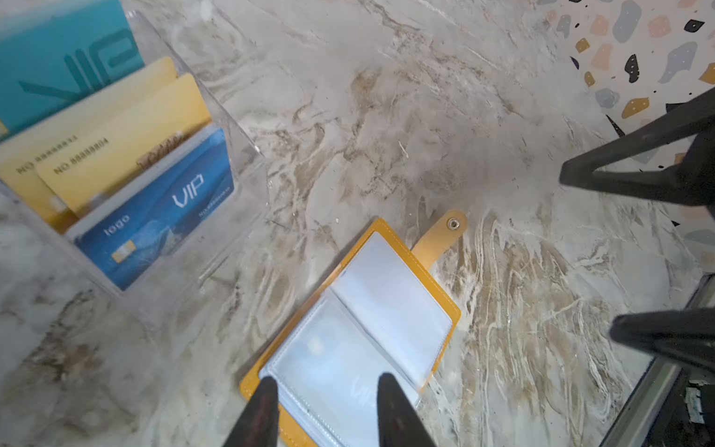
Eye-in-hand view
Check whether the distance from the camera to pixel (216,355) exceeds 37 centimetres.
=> No
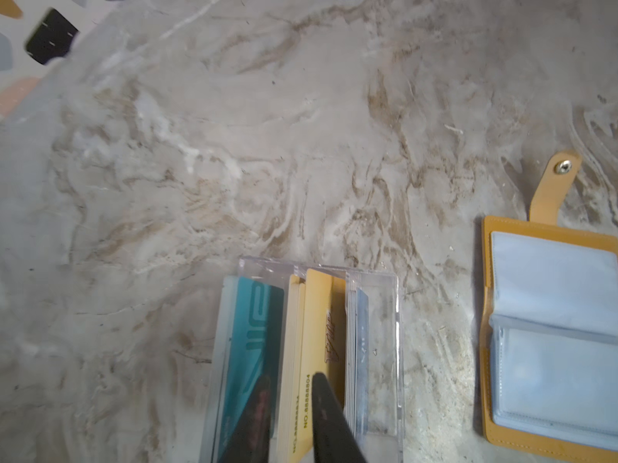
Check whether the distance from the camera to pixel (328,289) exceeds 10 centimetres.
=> Yes
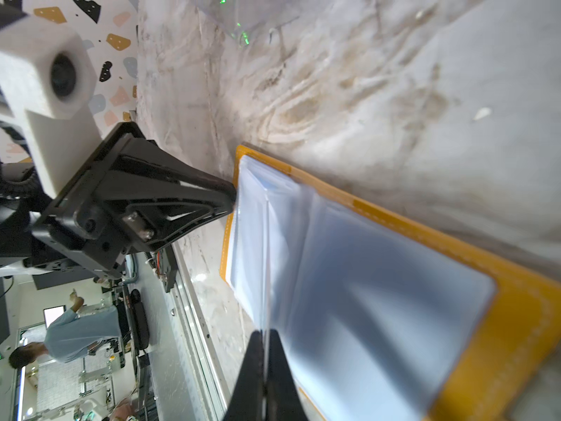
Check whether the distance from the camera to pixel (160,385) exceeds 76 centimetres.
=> No
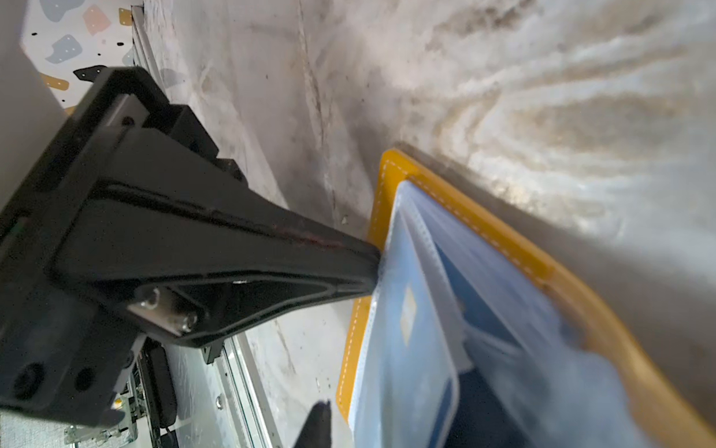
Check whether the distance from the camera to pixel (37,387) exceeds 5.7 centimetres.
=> Yes
